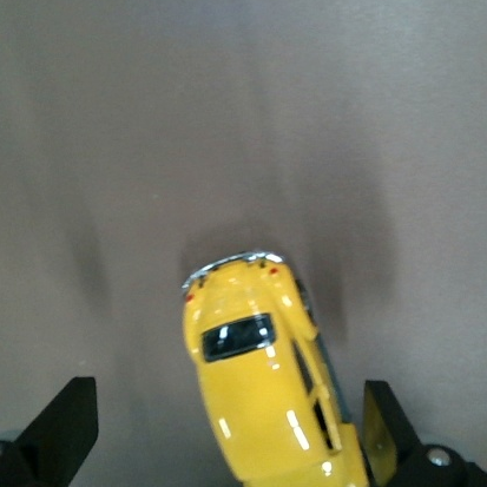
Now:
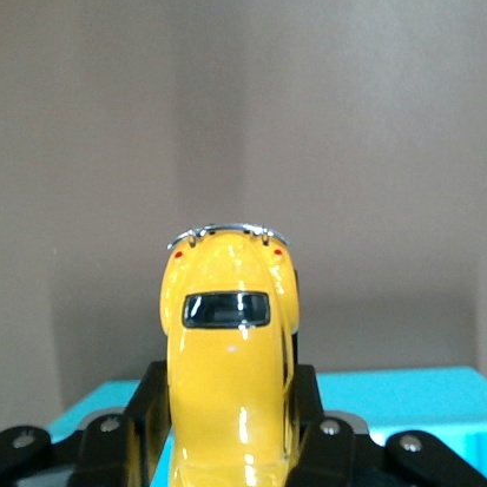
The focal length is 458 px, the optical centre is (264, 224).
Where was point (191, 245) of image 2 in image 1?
moved
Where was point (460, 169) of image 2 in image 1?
out of view
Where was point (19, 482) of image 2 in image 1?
on the gripper
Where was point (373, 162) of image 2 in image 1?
[413, 181]
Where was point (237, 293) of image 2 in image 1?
moved
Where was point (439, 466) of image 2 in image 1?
on the gripper
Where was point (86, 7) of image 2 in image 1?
out of view
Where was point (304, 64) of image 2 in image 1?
[230, 26]
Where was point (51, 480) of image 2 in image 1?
on the gripper
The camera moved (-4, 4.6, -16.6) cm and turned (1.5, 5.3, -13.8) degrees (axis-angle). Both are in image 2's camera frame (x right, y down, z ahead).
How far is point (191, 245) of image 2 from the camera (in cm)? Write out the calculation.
Same point in image 1: it moved, so can't triangulate
Estimated depth ≈ 16.1 cm
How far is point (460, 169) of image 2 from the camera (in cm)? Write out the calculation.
Same point in image 1: out of view, so can't triangulate
Estimated depth ≈ 33.2 cm
